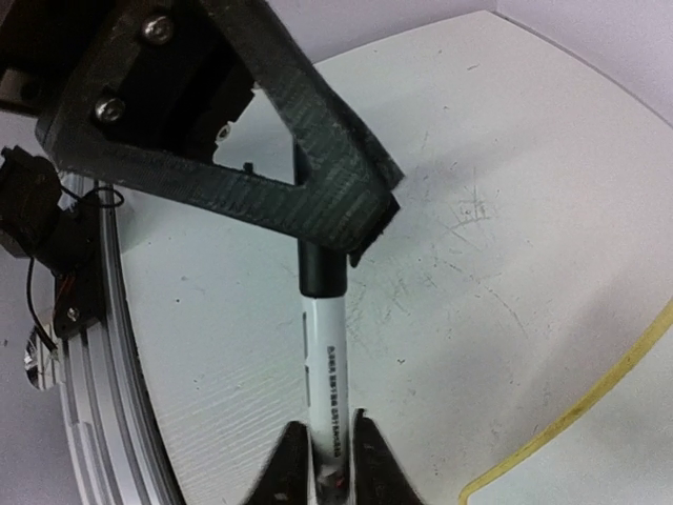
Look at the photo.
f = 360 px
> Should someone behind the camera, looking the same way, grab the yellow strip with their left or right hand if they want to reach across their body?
Left
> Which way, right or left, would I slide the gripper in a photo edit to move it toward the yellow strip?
Right
